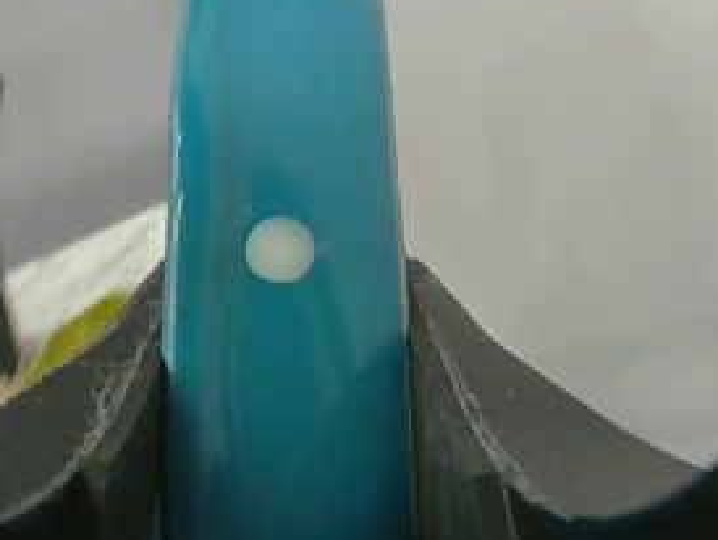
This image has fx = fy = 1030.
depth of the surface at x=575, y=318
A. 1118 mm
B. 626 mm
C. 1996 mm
B.

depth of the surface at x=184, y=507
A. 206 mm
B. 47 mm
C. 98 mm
C.

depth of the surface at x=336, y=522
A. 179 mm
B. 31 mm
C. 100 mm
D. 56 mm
C.

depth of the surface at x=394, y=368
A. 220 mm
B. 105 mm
B.

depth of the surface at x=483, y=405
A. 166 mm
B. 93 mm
B.

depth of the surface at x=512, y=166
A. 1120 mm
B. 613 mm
B.

